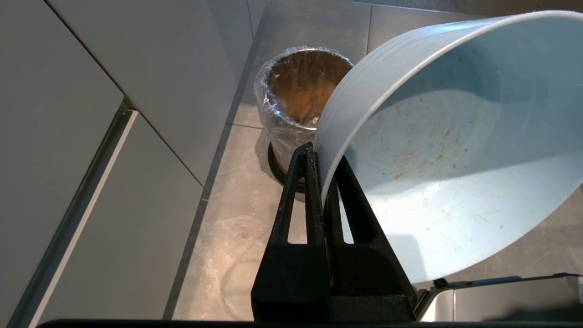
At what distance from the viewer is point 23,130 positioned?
25.6 cm

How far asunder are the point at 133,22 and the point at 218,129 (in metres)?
0.37

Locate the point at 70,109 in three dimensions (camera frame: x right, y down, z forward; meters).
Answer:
(-0.225, -0.061, 0.298)

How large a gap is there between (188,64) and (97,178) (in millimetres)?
265

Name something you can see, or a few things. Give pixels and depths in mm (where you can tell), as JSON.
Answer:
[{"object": "trash bin", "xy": [300, 98], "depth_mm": 724}, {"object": "dish", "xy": [447, 151]}]

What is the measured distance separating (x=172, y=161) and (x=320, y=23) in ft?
2.58

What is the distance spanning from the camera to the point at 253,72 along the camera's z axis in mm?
952

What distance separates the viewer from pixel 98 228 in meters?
0.36

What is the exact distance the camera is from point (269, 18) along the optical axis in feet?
3.44

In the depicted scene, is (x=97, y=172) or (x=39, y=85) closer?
(x=39, y=85)

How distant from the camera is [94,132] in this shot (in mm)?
333

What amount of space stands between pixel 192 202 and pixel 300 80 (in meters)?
0.36

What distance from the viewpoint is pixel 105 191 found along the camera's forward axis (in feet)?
1.20

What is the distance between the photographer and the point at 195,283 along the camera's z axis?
0.70 metres

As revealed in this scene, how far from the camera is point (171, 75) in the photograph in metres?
0.47

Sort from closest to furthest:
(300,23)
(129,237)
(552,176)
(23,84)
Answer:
(552,176)
(23,84)
(129,237)
(300,23)

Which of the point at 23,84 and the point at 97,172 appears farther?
the point at 97,172

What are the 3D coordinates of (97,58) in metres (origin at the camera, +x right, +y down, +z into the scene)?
(-0.214, -0.121, 0.321)
